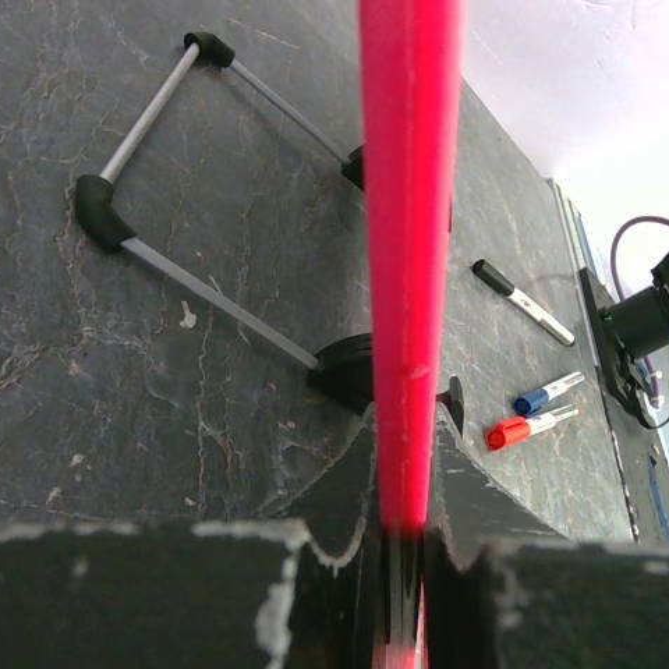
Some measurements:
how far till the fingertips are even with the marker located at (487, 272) 237 millimeters
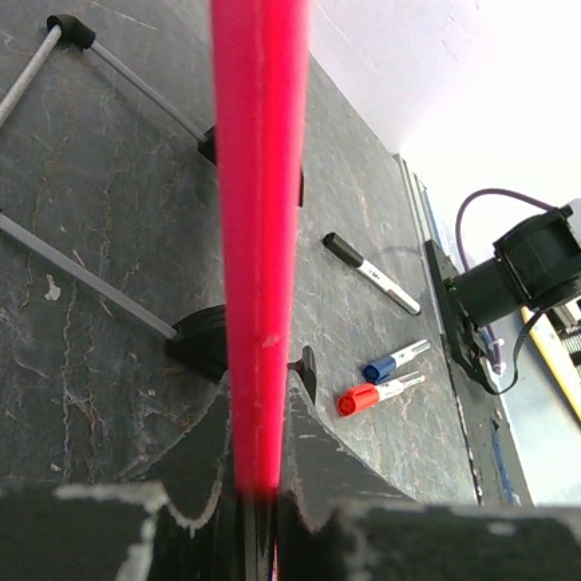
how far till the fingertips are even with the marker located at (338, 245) 237 millimeters
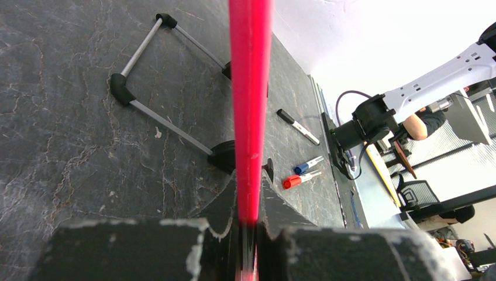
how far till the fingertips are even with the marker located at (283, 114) 237 millimeters
